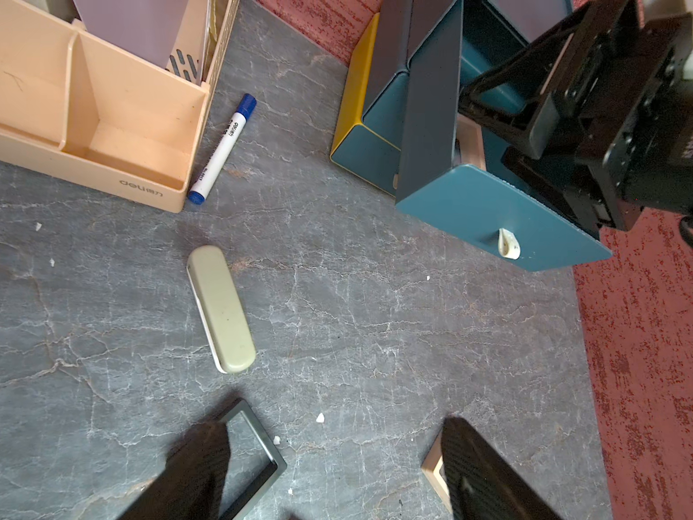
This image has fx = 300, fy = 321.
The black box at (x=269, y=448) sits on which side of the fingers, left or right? left
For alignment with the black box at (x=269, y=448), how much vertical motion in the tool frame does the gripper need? 0.165 m down
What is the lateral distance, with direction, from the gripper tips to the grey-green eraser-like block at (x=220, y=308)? 0.097 m to the left
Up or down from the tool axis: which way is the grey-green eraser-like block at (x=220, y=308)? down
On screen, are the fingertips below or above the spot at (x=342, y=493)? above
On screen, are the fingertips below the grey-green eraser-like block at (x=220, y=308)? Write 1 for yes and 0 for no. 1
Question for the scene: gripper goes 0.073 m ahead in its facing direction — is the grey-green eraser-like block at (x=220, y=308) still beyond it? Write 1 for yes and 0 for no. 1
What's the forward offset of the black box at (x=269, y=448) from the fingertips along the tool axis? around 0.104 m
